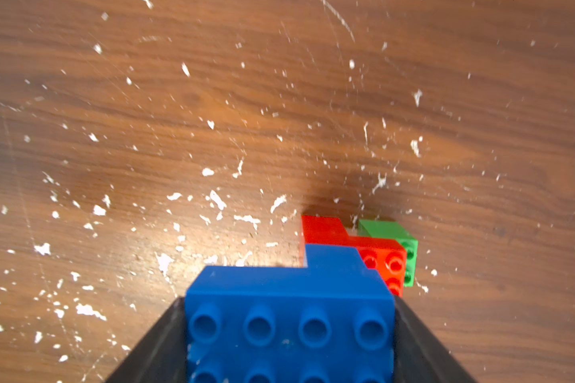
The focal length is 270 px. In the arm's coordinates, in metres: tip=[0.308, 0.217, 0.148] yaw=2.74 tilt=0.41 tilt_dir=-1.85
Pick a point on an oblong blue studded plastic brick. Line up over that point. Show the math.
Oblong blue studded plastic brick: at (259, 320)
Going straight down, the gripper lands at: (281, 314)
Offset right in the image ≈ -0.006 m
Offset up in the image ≈ 0.008 m, ignoring height (the point only appears below the landing spot because of the viewpoint)
Image right, in the arm's axes = (cos(yaw), sin(yaw)) = (cos(2.74), sin(2.74)) = (-0.920, 0.391)
Image up, in the arm's axes = (-sin(yaw), cos(yaw)) = (-0.391, -0.920)
Move = offset right · image right + offset up · image up = -0.006 · (-0.920, 0.391) + 0.008 · (-0.391, -0.920) = (0.002, -0.010) m
New position = tip + move = (0.308, 0.217) + (0.002, -0.010) = (0.310, 0.207) m
Distance to move = √(0.002² + (-0.010)²) = 0.010 m
Lined up before moving (within 0.02 m)? 0.010 < 0.02, so yes
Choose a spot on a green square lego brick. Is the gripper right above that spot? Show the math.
Green square lego brick: at (384, 230)
Going straight down, the gripper lands at: (281, 314)
Offset right in the image ≈ 0.074 m
Offset up in the image ≈ -0.005 m, ignoring height (the point only appears above the landing spot because of the viewpoint)
Image right, in the arm's axes = (cos(yaw), sin(yaw)) = (cos(2.74), sin(2.74)) = (-0.920, 0.391)
Image up, in the arm's axes = (-sin(yaw), cos(yaw)) = (-0.391, -0.920)
Move = offset right · image right + offset up · image up = 0.074 · (-0.920, 0.391) + (-0.005) · (-0.391, -0.920) = (-0.066, 0.034) m
New position = tip + move = (0.308, 0.217) + (-0.066, 0.034) = (0.242, 0.251) m
Distance to move = √((-0.066)² + 0.034²) = 0.074 m
Lined up (within 0.02 m)? 0.074 ≥ 0.02, so no
